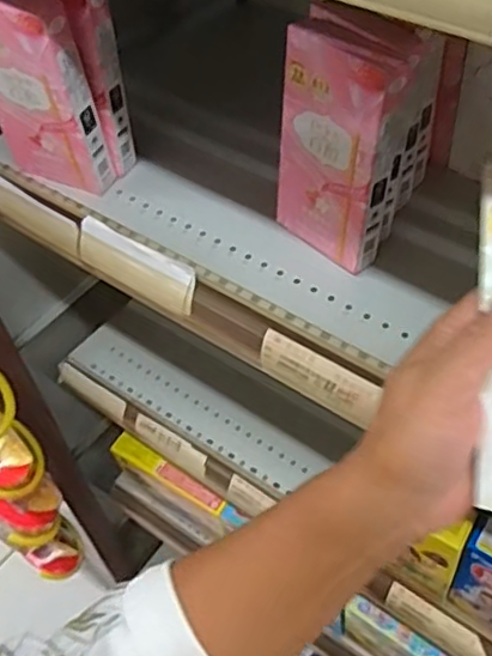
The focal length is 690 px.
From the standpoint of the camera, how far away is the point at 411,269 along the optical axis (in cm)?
58.5

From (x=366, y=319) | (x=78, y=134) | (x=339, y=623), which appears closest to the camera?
(x=366, y=319)

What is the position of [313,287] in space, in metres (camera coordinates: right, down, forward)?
(0.050, -0.030, 0.505)

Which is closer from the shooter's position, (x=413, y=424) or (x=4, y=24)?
(x=413, y=424)

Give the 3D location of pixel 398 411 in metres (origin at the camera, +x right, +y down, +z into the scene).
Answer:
(0.067, 0.036, 0.303)

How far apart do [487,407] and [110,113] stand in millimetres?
384

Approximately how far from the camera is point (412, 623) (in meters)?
0.673

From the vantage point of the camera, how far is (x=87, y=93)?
52.3cm

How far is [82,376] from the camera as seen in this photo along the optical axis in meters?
0.862

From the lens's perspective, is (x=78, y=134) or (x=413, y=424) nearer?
(x=413, y=424)

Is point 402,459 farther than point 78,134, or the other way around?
point 78,134

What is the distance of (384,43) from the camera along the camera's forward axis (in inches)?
16.03

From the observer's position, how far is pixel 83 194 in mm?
585

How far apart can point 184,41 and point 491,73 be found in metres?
0.541

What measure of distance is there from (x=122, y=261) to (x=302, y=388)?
0.581 feet

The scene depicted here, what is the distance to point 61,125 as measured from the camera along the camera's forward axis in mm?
534

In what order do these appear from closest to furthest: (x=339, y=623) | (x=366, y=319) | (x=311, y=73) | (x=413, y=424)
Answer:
(x=413, y=424)
(x=311, y=73)
(x=366, y=319)
(x=339, y=623)

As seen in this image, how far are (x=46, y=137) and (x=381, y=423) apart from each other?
0.378 metres

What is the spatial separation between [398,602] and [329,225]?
387 millimetres

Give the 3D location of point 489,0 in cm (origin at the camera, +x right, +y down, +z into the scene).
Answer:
(8.2, -11.1, 21.7)

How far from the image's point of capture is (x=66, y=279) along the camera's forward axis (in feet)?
3.164

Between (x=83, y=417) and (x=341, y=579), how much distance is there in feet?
2.948

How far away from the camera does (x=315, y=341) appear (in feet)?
1.557
